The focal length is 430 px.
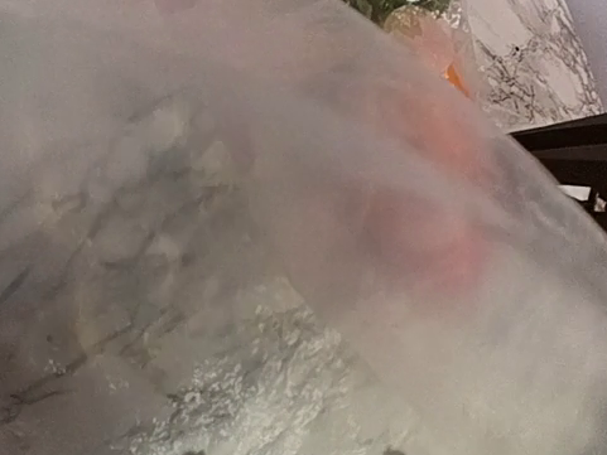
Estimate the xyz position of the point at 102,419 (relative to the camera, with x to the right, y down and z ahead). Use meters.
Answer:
(-0.059, 0.056, 0.106)

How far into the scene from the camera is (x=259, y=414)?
5.32 inches

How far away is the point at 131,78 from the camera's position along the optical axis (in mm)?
123

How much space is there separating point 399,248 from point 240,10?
115 millimetres

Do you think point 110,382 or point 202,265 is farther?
point 202,265

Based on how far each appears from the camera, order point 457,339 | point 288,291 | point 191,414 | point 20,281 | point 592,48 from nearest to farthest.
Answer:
point 20,281
point 191,414
point 288,291
point 457,339
point 592,48

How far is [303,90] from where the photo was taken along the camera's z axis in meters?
0.159

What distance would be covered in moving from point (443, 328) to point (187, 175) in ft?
0.423

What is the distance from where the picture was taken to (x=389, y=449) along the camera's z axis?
16.7 centimetres

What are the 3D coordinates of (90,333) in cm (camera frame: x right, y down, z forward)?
(-6.1, 3.0, 10.8)

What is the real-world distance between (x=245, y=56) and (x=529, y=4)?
0.327 metres

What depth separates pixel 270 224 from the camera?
0.146 metres

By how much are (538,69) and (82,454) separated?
38.7cm

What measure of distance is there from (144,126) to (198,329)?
0.216 ft

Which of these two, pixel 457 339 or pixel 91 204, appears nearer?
pixel 91 204

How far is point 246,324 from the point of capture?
0.448 feet

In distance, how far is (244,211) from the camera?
141 mm

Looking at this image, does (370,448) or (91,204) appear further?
(370,448)

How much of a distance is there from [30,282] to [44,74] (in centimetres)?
6.2

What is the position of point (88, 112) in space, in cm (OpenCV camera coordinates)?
(-6.4, -3.5, 11.5)

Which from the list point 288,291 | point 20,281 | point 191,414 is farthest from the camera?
point 288,291

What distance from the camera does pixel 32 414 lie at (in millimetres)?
95

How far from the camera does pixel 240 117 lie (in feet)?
0.472
